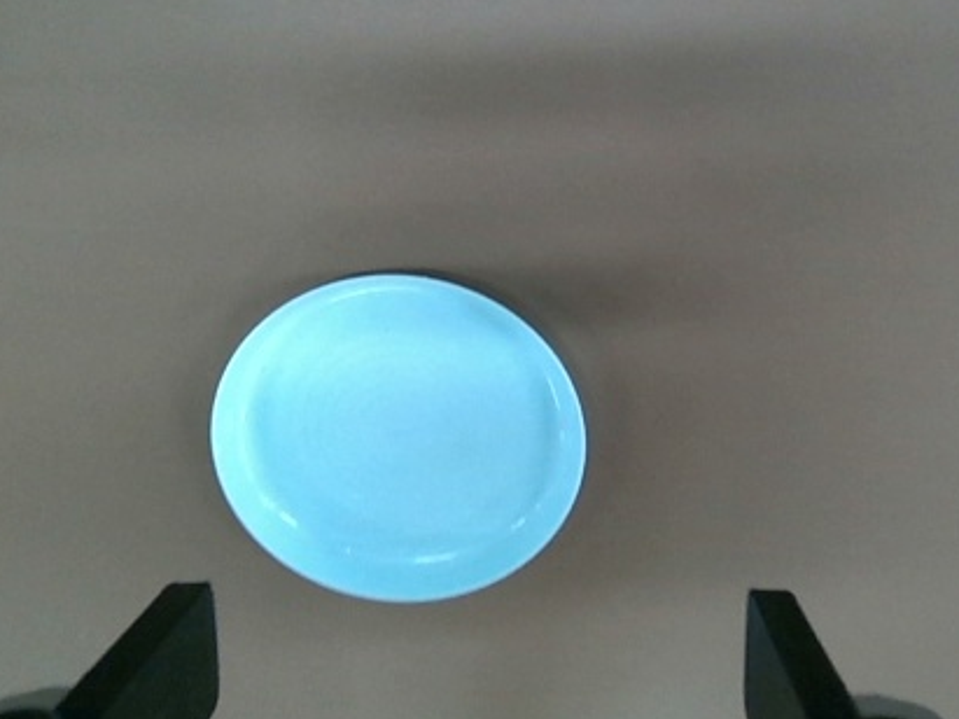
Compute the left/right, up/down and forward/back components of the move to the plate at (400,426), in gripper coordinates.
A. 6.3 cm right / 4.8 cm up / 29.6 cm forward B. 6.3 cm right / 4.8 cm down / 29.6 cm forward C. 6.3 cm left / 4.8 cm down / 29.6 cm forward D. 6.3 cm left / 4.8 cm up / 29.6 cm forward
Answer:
C
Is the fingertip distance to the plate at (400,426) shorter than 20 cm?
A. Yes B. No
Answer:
B
